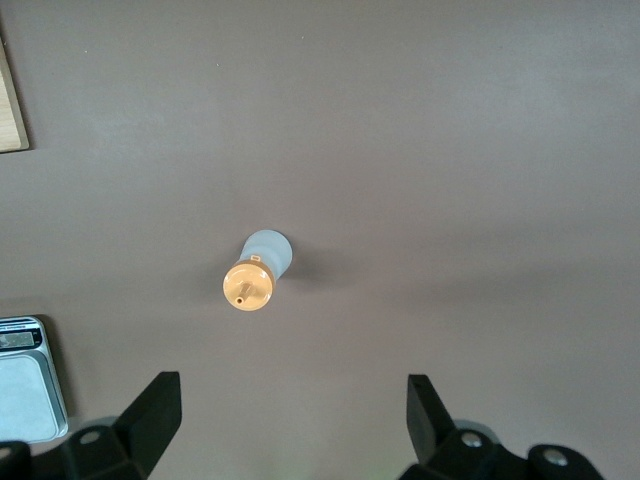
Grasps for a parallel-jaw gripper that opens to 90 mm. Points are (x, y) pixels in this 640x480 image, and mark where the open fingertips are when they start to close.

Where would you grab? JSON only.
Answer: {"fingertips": [[222, 262], [281, 298]]}

